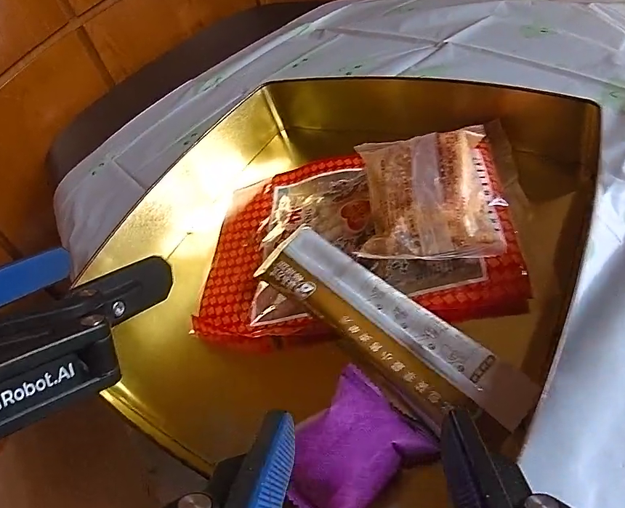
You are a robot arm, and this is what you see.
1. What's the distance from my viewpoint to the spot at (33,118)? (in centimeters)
Estimated at 73.5 cm.
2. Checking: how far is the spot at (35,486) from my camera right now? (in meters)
Close to 0.856 m.
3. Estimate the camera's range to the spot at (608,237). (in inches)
Around 8.6 in.
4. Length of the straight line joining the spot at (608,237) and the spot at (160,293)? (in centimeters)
About 23.8 cm apart.
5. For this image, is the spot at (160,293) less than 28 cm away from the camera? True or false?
True.
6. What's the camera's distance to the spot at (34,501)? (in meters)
Looks like 0.830 m.
